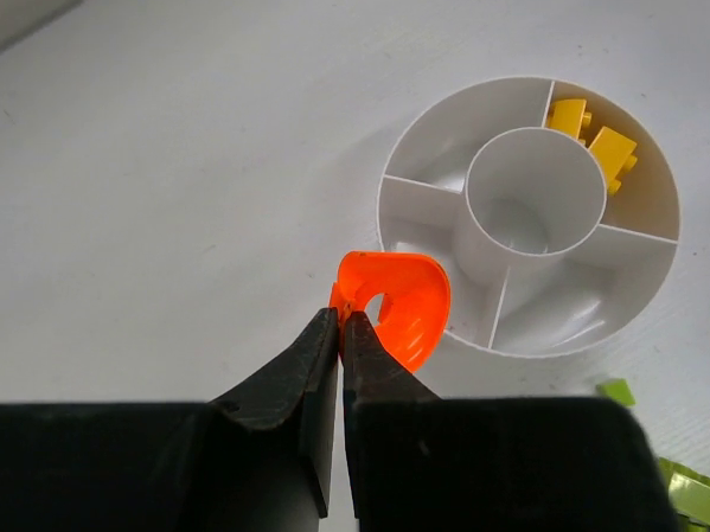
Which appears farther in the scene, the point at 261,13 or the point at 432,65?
the point at 261,13

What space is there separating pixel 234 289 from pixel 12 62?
0.306 m

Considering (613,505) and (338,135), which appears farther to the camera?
(338,135)

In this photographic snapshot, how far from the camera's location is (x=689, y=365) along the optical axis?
0.291 m

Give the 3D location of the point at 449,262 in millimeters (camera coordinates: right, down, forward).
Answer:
(60, -2, 295)

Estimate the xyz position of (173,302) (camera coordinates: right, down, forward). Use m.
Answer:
(-0.136, 0.028, 0.347)

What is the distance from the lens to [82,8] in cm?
41.9

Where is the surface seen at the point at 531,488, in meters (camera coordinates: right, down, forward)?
(0.012, 0.015, 0.030)

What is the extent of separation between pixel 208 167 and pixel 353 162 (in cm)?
11.6

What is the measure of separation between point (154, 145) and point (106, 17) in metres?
0.141

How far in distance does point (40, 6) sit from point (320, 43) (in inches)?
10.43

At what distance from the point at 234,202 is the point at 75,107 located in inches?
6.90

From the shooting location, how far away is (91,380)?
0.343m

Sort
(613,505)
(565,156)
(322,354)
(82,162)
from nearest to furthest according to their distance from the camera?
1. (613,505)
2. (322,354)
3. (565,156)
4. (82,162)

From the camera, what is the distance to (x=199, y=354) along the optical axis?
0.336 meters

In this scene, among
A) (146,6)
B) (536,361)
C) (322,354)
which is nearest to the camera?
(322,354)

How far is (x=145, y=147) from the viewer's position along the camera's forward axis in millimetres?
379

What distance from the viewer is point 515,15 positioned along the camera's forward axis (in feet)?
1.178

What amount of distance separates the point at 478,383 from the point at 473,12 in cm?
28.5

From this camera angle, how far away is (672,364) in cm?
29.3

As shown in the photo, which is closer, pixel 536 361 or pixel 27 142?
pixel 536 361

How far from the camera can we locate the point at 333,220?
0.344 meters

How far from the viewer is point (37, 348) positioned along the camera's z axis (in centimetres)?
35.4
